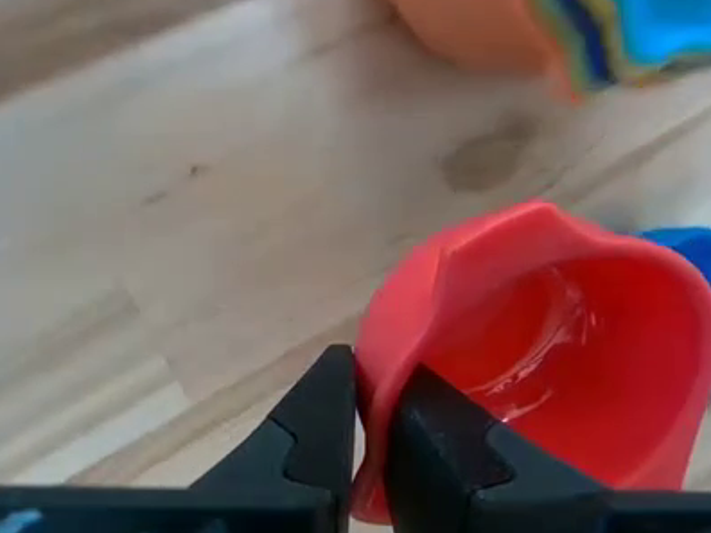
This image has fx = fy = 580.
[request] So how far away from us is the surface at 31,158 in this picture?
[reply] 12.2 centimetres
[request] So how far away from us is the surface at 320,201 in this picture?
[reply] 15.7 centimetres
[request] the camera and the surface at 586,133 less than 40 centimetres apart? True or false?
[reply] true
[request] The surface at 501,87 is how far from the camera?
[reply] 17.2 centimetres
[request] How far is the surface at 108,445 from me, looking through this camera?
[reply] 14.9 centimetres
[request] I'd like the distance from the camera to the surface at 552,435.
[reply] 11.7 centimetres
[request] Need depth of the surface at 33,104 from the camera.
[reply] 11.9 centimetres
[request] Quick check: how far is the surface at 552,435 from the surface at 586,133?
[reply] 11.3 centimetres
